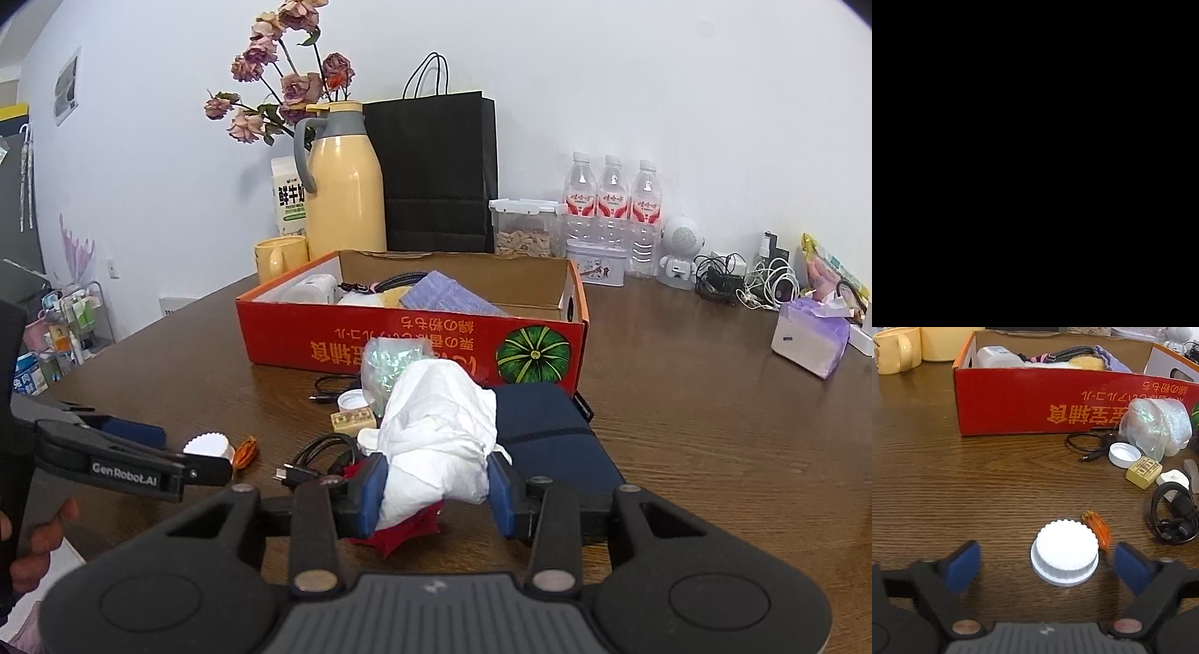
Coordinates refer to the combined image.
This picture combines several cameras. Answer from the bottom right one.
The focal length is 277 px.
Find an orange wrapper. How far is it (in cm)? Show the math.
Position in the image: (1098, 527)
Edges: (1087, 510), (1111, 549)
Size in pixels = sqrt((1111 - 1087)**2 + (549 - 510)**2) = 46 px
Real size ~ 3.1 cm
Depth = focal length * real size / size in pixels = 277 * 3.1 / 46 = 18.7 cm
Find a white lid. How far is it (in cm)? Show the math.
Position in the image: (1124, 454)
Edges: (1109, 450), (1137, 460)
Size in pixels = sqrt((1137 - 1109)**2 + (460 - 450)**2) = 30 px
Real size ~ 2.7 cm
Depth = focal length * real size / size in pixels = 277 * 2.7 / 30 = 24.9 cm
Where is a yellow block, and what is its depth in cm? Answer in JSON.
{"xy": [1144, 472], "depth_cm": 22.2}
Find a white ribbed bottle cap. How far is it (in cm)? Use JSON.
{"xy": [1065, 557], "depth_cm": 15.0}
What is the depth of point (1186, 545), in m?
0.180
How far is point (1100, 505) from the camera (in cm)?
20.6
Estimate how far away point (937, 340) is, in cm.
44.3
